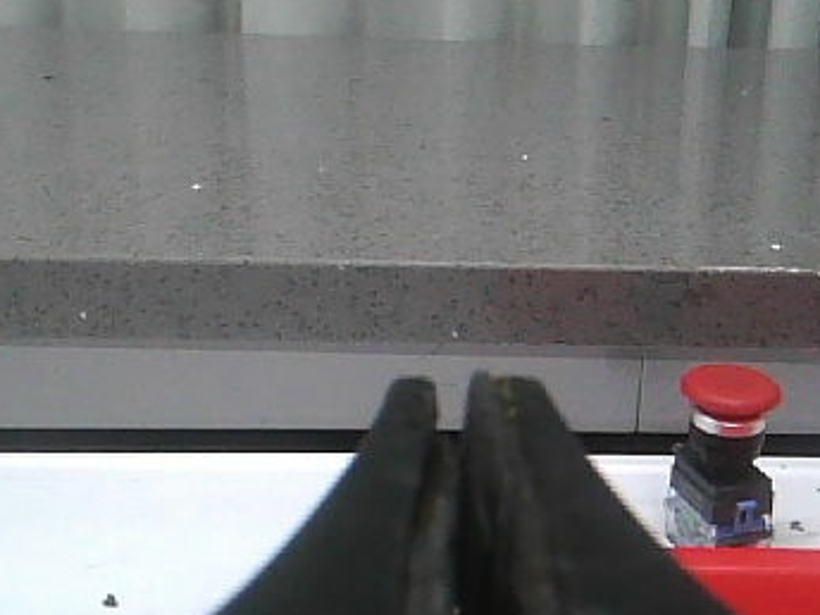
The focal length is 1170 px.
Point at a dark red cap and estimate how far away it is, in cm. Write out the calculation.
Position in the image: (725, 392)
Edges: (682, 393), (780, 393)
Apparent size = 780 − 682 = 98 px
Actual size ≈ 3.8 cm
Distance from the camera = focal length × actual size / apparent size = 1170 × 3.8 / 98 = 45.4 cm
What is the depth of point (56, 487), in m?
0.521
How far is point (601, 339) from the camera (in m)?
0.542
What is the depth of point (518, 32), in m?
1.148
